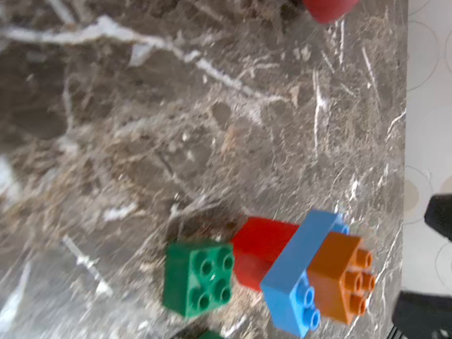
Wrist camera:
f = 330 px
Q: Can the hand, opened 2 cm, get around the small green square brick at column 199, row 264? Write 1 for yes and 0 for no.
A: 0
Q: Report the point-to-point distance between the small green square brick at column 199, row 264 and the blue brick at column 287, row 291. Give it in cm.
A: 4.5
